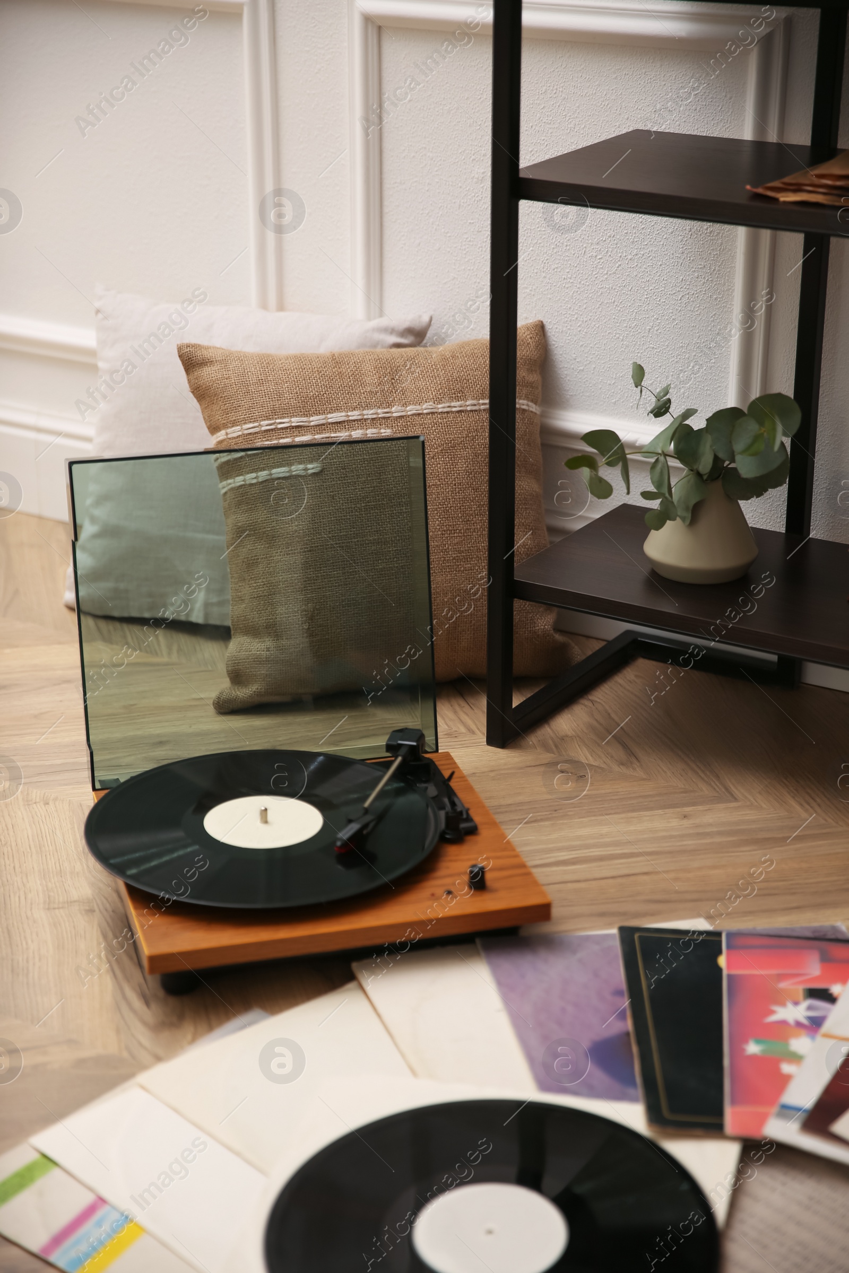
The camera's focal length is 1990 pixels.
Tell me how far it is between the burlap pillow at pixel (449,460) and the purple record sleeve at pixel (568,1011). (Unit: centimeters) 69.3 centimeters.
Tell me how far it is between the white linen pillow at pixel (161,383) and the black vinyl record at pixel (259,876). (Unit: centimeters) 83.2 centimeters.
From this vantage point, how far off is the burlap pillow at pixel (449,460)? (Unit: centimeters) 203.9 centimeters.
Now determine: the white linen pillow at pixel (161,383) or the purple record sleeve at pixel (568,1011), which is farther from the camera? The white linen pillow.
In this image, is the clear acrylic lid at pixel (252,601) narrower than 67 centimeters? Yes.
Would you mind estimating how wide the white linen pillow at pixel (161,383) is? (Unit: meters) 0.407 meters.
